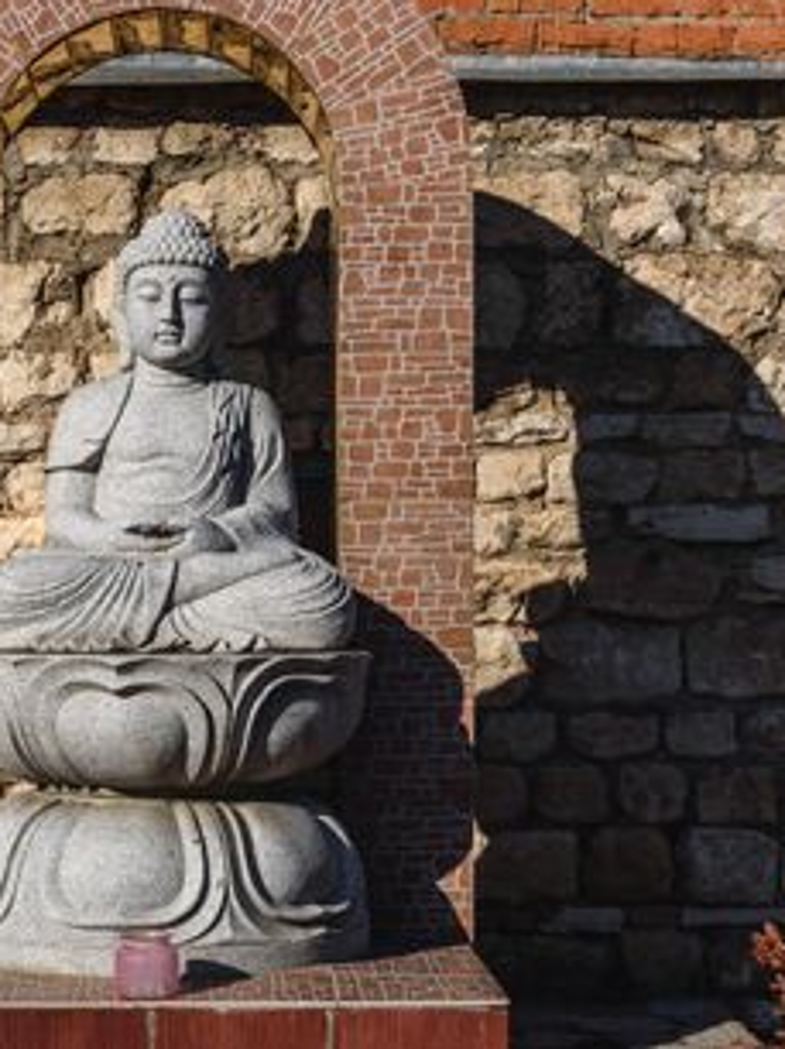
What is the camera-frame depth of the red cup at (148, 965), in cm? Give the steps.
Opposite edges: (148, 929), (148, 1000)
True size parallel to the image plane ≈ 17.5 cm
Size in pixels = 1000 - 929 = 71 px
Focal length ≈ 2340 px
Distance from the camera = focal length * true size / size in pixels = 2340 * 17.5 / 71 = 576.8 cm
